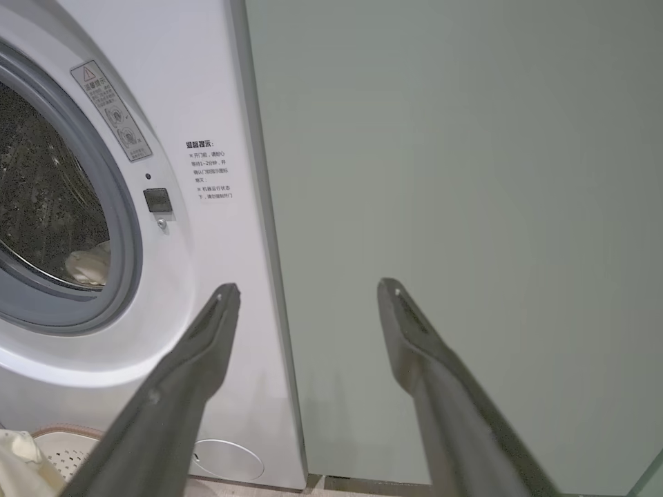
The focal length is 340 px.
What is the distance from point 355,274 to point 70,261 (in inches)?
15.88

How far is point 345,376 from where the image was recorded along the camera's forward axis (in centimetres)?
35.2

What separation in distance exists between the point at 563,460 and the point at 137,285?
521 millimetres

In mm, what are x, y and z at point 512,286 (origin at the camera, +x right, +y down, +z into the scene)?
(149, 31, 287)

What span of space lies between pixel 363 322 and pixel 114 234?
0.252m

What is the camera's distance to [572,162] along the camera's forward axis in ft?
0.781

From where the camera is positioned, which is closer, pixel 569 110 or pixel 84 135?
pixel 569 110

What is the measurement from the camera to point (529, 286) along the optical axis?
28.7 cm

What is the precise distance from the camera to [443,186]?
250 mm

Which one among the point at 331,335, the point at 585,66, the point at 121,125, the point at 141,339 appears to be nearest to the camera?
the point at 585,66

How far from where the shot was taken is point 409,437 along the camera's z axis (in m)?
0.394

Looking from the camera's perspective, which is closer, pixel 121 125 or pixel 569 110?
pixel 569 110

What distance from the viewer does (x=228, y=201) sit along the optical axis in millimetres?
264

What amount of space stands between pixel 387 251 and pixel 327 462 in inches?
12.53

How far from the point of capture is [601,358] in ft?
1.050

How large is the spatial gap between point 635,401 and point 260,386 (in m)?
0.386

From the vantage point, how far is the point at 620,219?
256 mm

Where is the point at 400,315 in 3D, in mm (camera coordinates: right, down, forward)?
(18, 18, 90)

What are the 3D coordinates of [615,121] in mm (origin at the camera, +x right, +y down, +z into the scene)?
(185, -83, 225)

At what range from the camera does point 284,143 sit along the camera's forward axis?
241 mm

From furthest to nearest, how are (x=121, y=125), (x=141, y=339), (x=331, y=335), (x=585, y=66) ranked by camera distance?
(x=141, y=339), (x=331, y=335), (x=121, y=125), (x=585, y=66)

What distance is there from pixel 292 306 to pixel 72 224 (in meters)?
0.368

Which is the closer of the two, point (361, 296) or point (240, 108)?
point (240, 108)
